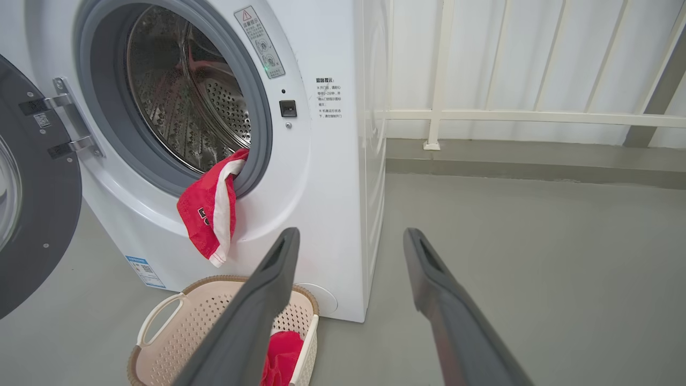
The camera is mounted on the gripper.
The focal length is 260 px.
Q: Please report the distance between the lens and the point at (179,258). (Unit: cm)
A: approximately 59.2 centimeters
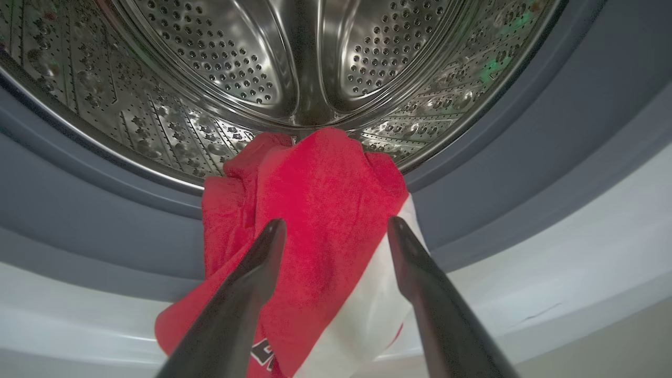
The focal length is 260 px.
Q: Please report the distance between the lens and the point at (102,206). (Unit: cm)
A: approximately 14.6 centimeters
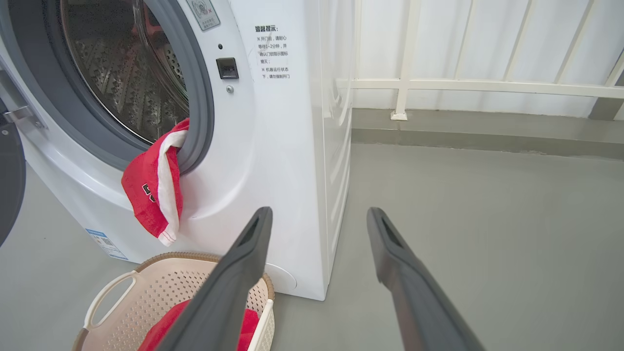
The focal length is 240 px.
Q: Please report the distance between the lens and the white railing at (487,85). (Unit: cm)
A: approximately 99.5 centimeters
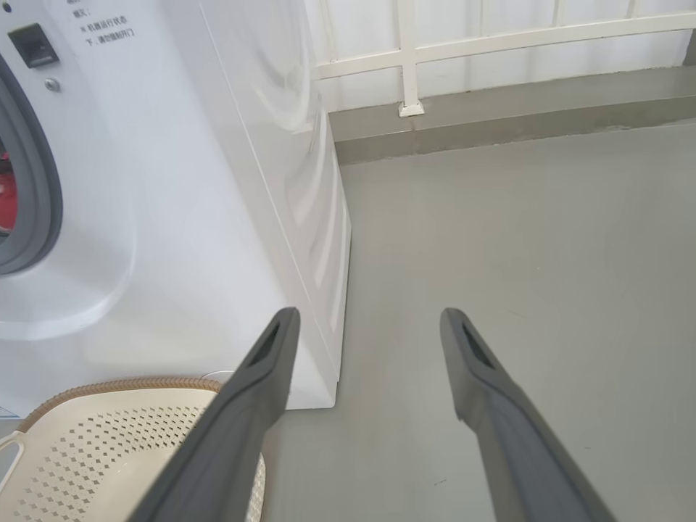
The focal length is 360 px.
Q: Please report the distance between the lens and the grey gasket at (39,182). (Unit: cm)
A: approximately 28.7 centimeters
